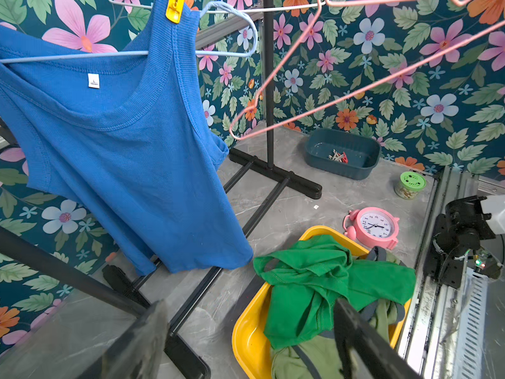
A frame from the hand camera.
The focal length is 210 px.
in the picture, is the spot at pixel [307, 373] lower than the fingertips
Yes.

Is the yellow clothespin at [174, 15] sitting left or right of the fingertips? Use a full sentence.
From the hand's current position, the yellow clothespin at [174, 15] is to the left.

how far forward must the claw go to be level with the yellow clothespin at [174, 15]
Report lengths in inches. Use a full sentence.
The approach-axis offset between the TCP and the yellow clothespin at [174, 15] is 7.1 in.

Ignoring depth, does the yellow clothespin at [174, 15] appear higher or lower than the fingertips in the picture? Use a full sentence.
The yellow clothespin at [174, 15] is higher in the picture.

